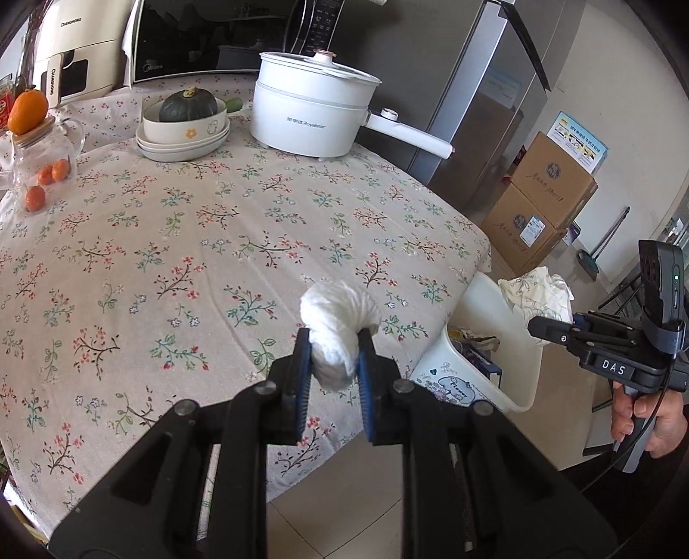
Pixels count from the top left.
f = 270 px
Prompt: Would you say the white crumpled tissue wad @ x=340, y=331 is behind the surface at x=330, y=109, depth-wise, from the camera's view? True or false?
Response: false

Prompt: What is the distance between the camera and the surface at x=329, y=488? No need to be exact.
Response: Approximately 37 centimeters.

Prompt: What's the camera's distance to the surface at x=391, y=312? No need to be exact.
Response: 28 centimeters.

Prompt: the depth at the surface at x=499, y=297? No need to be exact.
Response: Roughly 45 centimeters from the viewpoint.

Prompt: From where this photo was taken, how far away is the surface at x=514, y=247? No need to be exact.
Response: Estimated at 101 centimeters.

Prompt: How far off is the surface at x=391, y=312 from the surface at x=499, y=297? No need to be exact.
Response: I'd say 32 centimeters.

